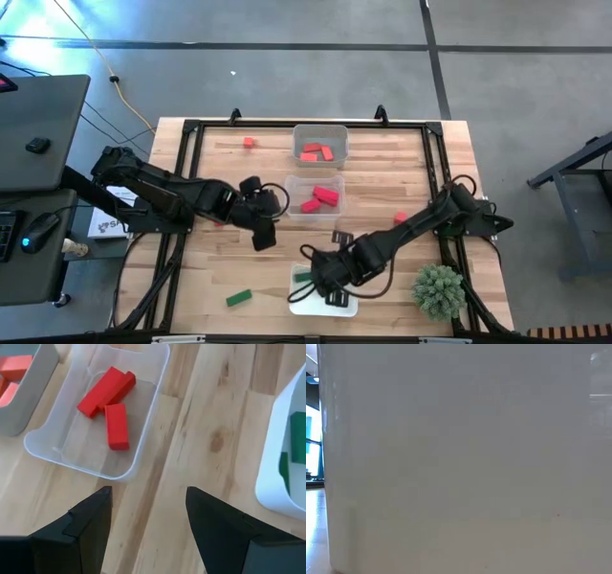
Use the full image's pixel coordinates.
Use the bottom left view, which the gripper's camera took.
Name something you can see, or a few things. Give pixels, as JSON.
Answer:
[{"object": "clear tray", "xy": [139, 440]}]

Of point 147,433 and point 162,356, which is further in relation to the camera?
point 162,356

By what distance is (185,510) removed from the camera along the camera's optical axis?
0.969 ft

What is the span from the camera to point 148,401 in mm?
341

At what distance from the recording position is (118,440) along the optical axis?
28.7cm

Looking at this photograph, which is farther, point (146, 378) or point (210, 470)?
point (146, 378)

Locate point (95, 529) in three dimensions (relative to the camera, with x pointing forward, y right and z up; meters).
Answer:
(0.069, -0.020, -0.024)

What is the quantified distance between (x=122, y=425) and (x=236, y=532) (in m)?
0.24

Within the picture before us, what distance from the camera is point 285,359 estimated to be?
14.27 inches

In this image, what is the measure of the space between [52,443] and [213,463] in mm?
252

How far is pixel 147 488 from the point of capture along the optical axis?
0.992 feet

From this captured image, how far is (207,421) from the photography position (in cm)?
33.2

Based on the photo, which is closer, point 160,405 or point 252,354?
point 160,405

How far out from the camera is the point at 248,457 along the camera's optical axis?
0.32m

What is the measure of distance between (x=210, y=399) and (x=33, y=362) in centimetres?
28.0

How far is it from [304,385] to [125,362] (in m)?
0.28

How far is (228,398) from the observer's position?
1.123ft

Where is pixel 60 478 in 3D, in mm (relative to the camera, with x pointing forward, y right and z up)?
(305, -142, -30)
